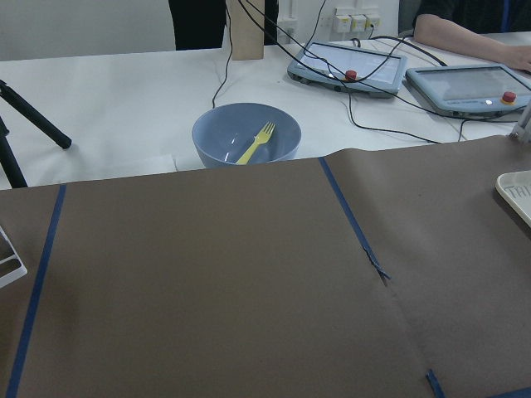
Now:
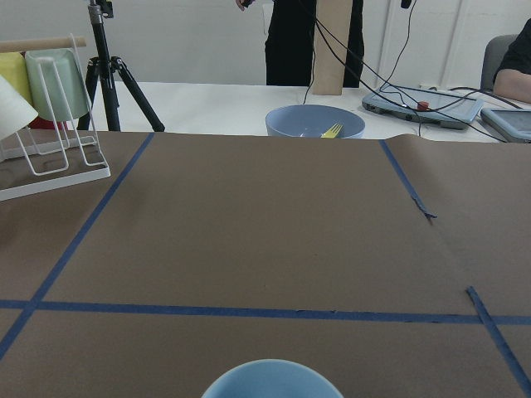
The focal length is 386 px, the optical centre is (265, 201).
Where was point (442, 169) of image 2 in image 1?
[385, 196]
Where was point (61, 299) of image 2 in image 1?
out of view
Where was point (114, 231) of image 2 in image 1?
[55, 371]
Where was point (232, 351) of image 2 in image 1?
out of view
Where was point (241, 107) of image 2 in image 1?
[155, 90]
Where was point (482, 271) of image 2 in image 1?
[438, 345]
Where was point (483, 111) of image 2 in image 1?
[408, 72]
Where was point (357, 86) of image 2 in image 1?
[278, 43]
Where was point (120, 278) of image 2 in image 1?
out of view
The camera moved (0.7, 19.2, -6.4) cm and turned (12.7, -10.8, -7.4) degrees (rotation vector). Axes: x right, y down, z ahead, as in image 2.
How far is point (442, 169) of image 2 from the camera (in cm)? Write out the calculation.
Match in image 1: (385, 196)
Lens distortion: small
Without the rotation = (385, 196) rotated by (-12.7, 10.8, 7.4) degrees = (469, 309)
Parallax in y = 309 - 169 = 140 px
Pixels from centre = 309 - 201 = 108 px
Depth = (focal length * move down - pixels from centre * move ahead) / parallax = (386 * 19.2 - 108 * (-6.4)) / 140 = (7411.2 - (-691.2)) / 140 = 8102.4 / 140 = 57.9 cm
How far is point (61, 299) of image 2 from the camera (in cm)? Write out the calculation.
Match in image 1: out of view, so can't triangulate
Depth by eye: about 34.7 cm
